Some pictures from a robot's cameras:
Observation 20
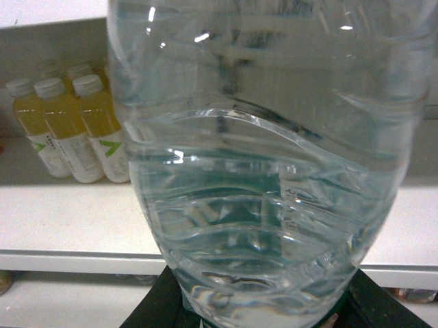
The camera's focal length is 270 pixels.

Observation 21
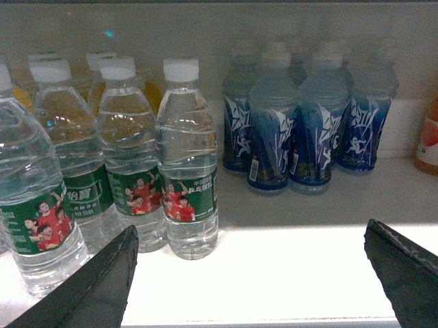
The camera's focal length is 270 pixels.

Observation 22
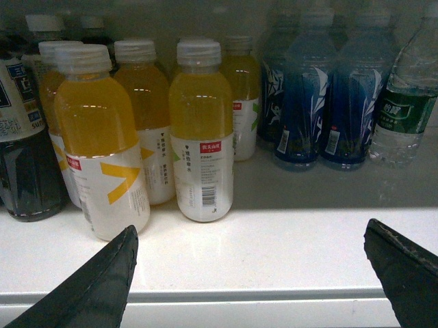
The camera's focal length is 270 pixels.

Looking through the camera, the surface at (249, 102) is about 39.8 centimetres away.
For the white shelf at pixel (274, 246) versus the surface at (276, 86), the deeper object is the surface at (276, 86).
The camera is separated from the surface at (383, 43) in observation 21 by 41.4 centimetres.
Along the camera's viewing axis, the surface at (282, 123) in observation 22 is 40.1 centimetres out.
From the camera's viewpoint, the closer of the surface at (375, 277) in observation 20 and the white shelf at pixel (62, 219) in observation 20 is the surface at (375, 277) in observation 20.
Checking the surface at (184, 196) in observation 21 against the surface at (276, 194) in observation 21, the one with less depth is the surface at (184, 196) in observation 21.
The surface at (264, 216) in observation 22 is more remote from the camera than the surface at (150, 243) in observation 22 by 4.5 centimetres.
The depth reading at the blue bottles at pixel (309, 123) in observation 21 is 39.8 centimetres.
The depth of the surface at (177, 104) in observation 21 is 25.7 centimetres.
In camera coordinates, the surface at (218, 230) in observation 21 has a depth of 38.2 centimetres.
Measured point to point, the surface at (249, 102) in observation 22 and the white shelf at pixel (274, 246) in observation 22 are 21.0 centimetres apart.
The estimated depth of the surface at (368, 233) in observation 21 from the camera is 9.8 centimetres.
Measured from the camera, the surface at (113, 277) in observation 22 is 8.0 centimetres away.
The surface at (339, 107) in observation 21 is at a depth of 38.6 centimetres.
